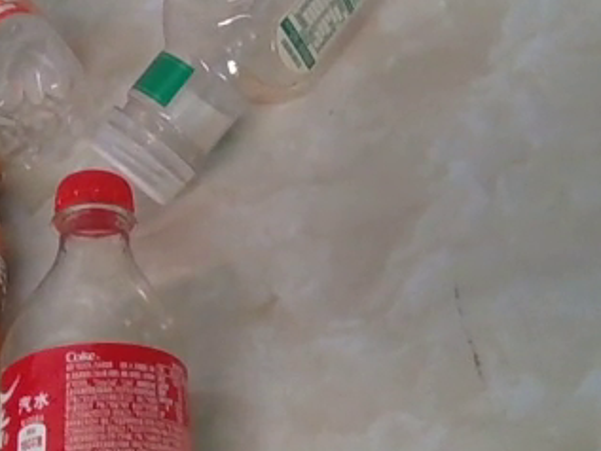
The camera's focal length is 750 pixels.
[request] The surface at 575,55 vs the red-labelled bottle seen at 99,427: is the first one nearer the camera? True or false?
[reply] false
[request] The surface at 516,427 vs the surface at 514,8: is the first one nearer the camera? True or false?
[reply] true
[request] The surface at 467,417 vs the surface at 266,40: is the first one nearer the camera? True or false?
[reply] true
